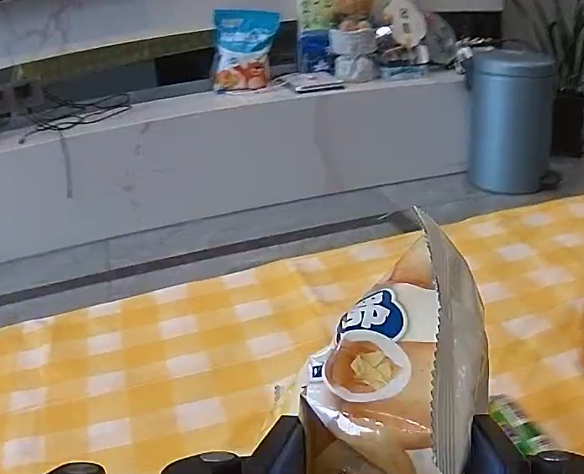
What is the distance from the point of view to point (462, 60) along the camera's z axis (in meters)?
1.91

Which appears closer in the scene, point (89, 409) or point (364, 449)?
point (364, 449)

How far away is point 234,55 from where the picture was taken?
5.903ft

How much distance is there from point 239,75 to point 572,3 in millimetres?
1256

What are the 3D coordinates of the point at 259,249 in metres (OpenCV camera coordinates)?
(-0.081, 0.029, 1.555)

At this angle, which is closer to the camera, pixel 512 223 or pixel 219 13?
pixel 512 223

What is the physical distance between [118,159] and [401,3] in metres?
0.98

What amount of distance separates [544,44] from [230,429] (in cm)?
204.8

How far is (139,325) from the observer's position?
0.51 meters

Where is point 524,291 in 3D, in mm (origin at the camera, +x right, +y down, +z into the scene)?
(196, 45, 503)

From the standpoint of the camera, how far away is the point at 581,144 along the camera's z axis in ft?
6.57

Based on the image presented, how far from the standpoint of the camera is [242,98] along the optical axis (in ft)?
5.68

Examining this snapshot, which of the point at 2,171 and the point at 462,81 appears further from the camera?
the point at 462,81

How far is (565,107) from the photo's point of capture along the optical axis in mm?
1968

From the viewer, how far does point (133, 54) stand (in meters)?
1.77

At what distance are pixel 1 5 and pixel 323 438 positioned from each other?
1832mm

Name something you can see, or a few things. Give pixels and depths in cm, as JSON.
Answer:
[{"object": "long white marble-look cabinet", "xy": [138, 166], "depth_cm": 164.3}, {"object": "yellow-and-white checked cloth", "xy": [12, 393], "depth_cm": 44.0}, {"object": "grey cylindrical bin", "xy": [512, 120], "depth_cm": 167.3}]

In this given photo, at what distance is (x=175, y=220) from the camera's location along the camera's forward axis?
172.3 cm
